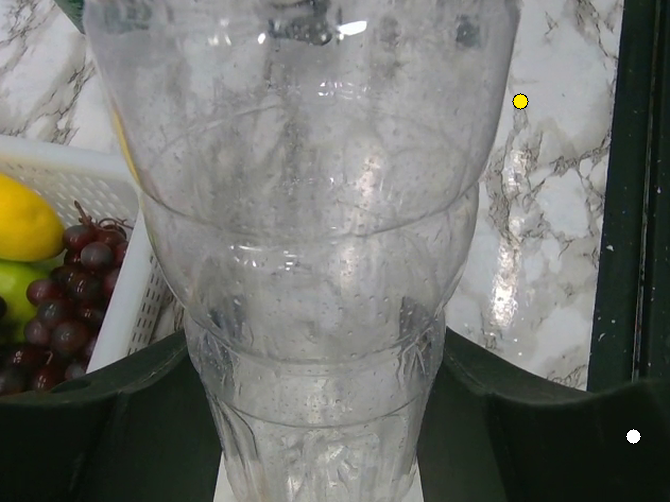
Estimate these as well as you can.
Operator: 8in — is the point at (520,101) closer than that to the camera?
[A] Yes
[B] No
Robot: B
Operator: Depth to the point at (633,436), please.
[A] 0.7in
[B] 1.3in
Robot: B
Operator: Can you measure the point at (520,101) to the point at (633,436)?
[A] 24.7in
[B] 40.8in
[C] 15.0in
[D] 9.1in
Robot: C
